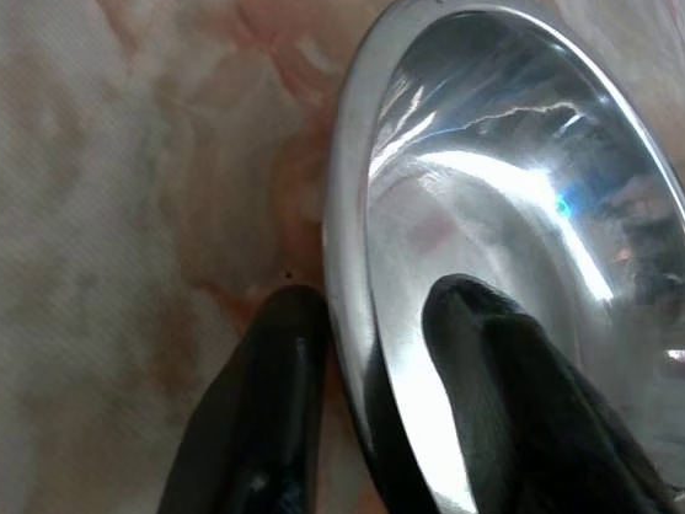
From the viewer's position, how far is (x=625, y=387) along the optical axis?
0.179 meters

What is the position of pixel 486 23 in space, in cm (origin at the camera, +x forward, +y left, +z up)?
(13.0, -3.7, 6.1)

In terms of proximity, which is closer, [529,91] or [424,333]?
[424,333]

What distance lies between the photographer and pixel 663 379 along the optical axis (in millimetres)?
177

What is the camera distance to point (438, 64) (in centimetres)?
13.5

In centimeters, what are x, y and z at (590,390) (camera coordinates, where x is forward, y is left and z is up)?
(6.8, -3.4, -1.9)

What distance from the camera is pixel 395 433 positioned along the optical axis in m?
0.074

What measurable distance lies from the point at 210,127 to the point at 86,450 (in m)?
0.077

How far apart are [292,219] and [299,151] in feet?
0.068

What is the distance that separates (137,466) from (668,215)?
0.187 m

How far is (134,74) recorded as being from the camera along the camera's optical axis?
11.4 centimetres

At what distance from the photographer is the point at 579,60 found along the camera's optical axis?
15.3 cm

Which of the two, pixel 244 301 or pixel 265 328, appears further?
pixel 244 301

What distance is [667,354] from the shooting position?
7.05 inches

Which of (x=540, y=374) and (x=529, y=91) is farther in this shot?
(x=529, y=91)

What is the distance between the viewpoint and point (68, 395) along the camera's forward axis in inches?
3.55

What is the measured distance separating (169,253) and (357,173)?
0.047 meters
